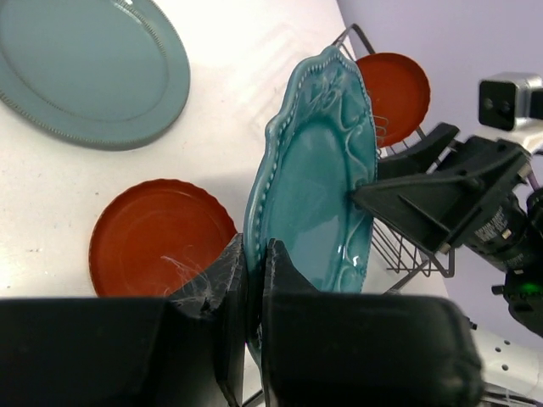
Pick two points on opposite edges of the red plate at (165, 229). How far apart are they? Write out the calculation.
Actual span ≈ 15.7 cm
Edges: (93, 282), (211, 196)
Span in pixels = sqrt((211 - 93)^2 + (282 - 196)^2) = 146 px
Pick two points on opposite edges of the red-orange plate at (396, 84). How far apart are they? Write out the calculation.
Actual span ≈ 14.2 cm
Edges: (387, 53), (408, 135)
Span in pixels = sqrt((408 - 387)^2 + (135 - 53)^2) = 85 px
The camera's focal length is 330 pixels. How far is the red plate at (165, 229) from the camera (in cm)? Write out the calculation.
Distance = focal length * actual span / span in pixels = 330 * 15.7 / 146 = 35.5 cm
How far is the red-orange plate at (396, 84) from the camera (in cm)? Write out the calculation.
Distance = focal length * actual span / span in pixels = 330 * 14.2 / 85 = 55.1 cm
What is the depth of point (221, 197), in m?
0.436
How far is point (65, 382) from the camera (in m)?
0.029
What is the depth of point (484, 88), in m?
0.285
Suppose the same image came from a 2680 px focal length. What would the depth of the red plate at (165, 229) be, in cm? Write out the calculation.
Distance = focal length * actual span / span in pixels = 2680 * 15.7 / 146 = 288.2 cm
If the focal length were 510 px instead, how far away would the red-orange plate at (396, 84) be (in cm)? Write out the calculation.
Distance = focal length * actual span / span in pixels = 510 * 14.2 / 85 = 85.2 cm
